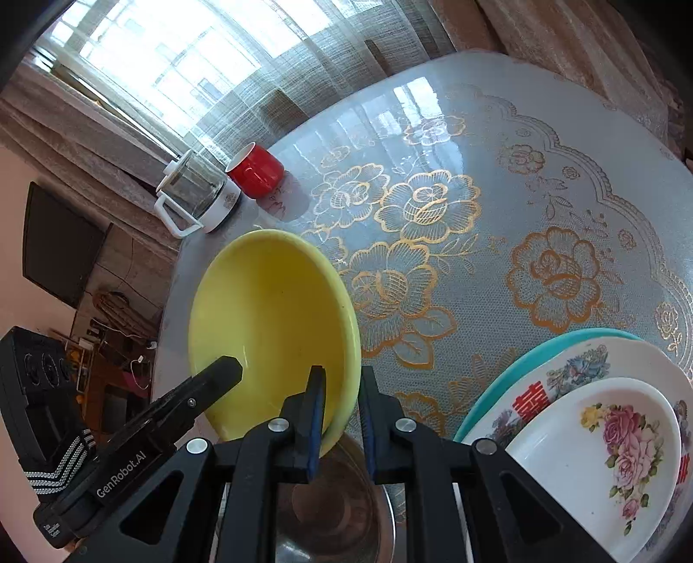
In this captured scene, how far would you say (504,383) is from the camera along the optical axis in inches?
5.60

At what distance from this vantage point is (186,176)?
17.33 inches

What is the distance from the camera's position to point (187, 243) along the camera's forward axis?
620 millimetres

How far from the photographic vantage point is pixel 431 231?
0.238 meters

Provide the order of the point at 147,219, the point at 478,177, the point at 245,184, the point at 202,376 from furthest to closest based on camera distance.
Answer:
the point at 147,219, the point at 245,184, the point at 478,177, the point at 202,376

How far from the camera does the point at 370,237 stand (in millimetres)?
275

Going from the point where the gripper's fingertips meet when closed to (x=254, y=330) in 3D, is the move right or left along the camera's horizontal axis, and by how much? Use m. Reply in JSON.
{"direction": "left", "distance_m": 0.055}

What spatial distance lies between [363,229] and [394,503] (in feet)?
0.873

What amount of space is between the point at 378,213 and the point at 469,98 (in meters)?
0.281

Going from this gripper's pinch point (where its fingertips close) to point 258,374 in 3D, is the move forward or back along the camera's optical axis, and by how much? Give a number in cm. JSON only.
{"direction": "forward", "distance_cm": 2.9}

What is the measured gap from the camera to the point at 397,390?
0.638 feet

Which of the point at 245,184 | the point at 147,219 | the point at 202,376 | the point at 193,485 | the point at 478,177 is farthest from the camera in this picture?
the point at 147,219

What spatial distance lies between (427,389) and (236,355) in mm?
137

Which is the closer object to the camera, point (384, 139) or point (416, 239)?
point (416, 239)

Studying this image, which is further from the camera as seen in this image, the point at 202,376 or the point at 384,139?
the point at 384,139

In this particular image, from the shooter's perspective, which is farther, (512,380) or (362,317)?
(362,317)

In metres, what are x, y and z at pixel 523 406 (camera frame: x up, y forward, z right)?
(-0.057, 0.112, 0.100)

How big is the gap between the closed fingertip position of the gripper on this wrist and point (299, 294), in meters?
0.047

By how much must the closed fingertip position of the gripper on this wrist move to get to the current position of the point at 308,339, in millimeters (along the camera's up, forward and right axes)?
(17, 10, -18)

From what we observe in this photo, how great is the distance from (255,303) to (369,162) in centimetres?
28.4

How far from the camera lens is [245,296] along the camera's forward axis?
0.500 ft

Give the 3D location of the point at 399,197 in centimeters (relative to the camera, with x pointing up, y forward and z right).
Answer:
(11.8, 27.9, 6.5)

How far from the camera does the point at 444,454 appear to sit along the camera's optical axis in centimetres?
6.2

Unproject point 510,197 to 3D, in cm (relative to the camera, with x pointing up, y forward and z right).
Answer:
(10.1, 20.4, 16.3)

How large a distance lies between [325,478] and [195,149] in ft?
3.505

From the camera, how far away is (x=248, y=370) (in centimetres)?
16.0

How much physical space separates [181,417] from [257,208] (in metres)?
0.426
